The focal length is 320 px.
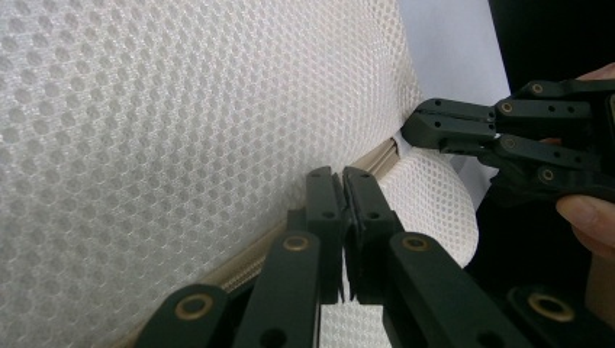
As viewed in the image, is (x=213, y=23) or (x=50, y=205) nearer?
(x=50, y=205)

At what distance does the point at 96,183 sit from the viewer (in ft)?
0.239

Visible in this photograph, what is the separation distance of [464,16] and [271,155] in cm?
22.4

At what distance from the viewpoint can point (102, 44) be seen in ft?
0.247

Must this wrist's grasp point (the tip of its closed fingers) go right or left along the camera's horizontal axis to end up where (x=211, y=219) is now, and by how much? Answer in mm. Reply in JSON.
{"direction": "left", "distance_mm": 37}

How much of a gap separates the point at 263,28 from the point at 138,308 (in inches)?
3.66

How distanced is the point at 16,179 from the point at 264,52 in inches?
2.98

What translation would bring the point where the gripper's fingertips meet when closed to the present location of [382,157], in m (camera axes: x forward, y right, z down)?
(0.037, 0.026, -0.016)

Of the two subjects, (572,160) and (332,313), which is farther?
(572,160)

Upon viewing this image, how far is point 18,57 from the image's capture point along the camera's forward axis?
0.065 meters

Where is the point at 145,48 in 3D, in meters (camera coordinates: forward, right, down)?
(0.082, -0.042, -0.033)

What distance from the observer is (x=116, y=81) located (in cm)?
7.7

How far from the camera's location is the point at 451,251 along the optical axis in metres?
0.164

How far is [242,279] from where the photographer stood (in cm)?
8.4

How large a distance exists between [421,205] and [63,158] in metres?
0.145

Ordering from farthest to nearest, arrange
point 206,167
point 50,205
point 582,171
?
point 582,171 → point 206,167 → point 50,205

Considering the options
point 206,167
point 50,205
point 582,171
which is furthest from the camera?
point 582,171

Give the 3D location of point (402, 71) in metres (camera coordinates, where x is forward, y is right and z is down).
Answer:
(0.161, 0.048, -0.053)

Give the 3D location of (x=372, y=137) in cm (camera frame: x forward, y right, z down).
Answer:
(14.3, 2.9, -1.7)

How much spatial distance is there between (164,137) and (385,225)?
0.062 meters

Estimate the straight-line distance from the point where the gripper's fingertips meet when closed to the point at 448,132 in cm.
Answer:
7.4

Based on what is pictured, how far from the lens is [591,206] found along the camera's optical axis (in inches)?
5.80

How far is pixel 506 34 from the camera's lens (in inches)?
11.87

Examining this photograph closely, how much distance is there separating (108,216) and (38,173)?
16 millimetres

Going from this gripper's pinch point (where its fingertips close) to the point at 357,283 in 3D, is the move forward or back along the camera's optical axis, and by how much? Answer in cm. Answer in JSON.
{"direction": "back", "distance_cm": 3.5}

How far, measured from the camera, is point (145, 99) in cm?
8.1

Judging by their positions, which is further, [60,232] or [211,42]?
[211,42]
